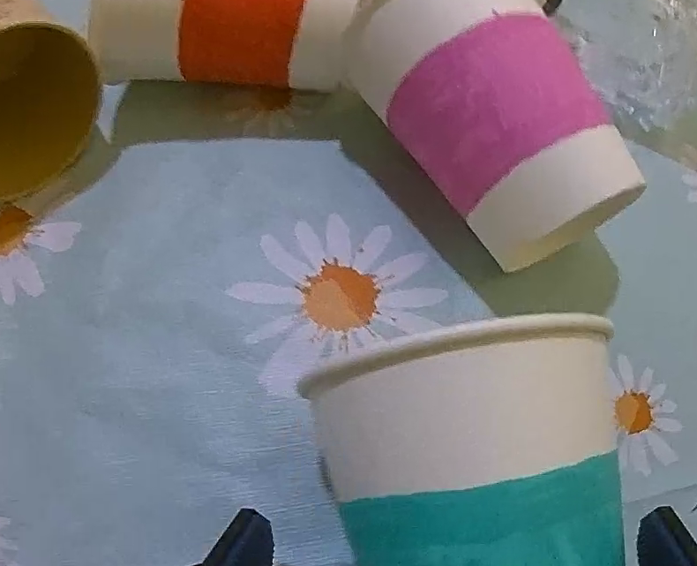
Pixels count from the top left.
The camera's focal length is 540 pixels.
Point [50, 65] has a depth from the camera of 17.3 cm.
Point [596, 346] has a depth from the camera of 9.9 cm.
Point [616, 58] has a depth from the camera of 21.3 cm.
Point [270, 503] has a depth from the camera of 14.3 cm.
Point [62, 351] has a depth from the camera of 16.1 cm.
